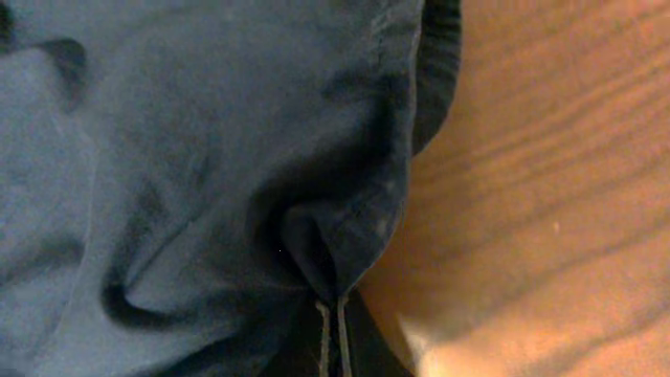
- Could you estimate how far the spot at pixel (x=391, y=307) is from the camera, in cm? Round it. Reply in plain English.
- Around 11 centimetres.
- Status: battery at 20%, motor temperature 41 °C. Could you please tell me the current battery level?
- The battery is at 20%.
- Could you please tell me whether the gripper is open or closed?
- It looks closed.
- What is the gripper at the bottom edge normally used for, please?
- Grasping and holding things.
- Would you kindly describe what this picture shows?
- A crumpled dark bluish-grey cloth lies on a brown wood-grained surface, with the thin tips of a gripper at the bottom edge.
